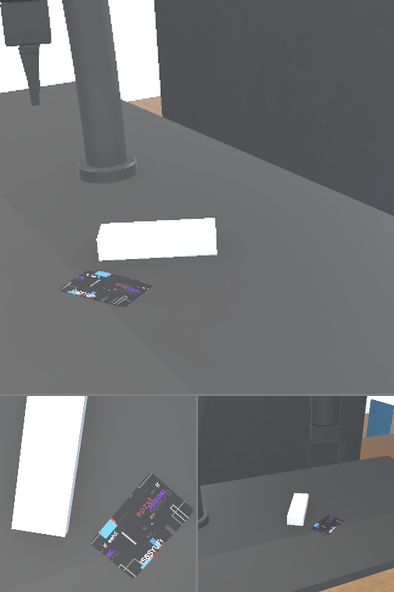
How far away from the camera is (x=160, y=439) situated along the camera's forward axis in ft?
1.10

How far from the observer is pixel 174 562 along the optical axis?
1.125 ft

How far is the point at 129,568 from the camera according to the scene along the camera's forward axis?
0.34m

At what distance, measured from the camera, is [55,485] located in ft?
1.03

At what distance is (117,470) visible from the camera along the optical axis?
0.34m

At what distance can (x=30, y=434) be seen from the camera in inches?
12.25
